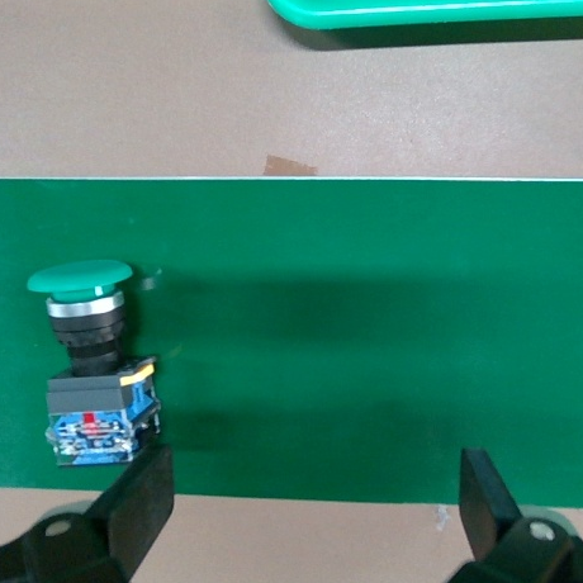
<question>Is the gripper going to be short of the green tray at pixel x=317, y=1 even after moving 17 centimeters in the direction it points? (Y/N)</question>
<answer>N</answer>
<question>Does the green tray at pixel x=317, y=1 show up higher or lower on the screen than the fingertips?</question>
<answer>higher</answer>
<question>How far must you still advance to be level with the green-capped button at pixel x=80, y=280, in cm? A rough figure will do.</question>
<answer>4</answer>
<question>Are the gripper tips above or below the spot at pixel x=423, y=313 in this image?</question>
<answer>below</answer>
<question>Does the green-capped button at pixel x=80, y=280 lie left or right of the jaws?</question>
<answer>left</answer>
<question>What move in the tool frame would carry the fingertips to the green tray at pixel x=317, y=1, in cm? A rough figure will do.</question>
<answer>left: 1; up: 19; forward: 11</answer>
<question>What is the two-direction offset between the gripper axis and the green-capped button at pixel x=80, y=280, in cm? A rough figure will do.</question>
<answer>left: 10; up: 6</answer>
